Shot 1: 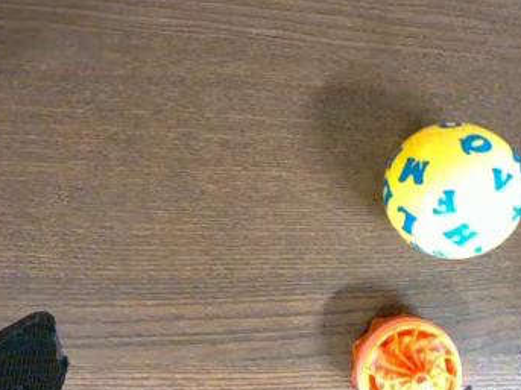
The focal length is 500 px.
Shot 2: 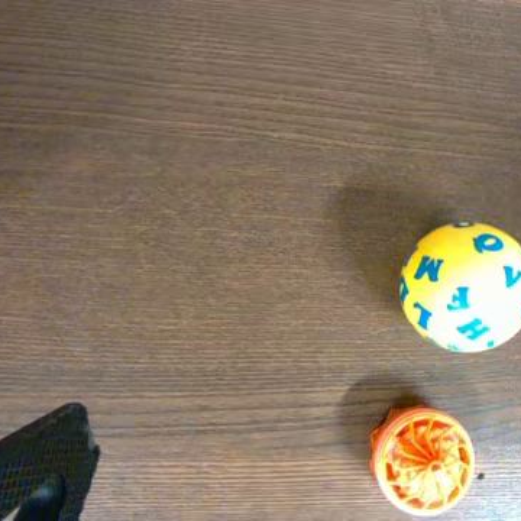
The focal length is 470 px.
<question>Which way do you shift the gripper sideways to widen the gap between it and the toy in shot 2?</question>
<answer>left</answer>
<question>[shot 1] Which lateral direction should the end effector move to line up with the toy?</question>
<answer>right</answer>
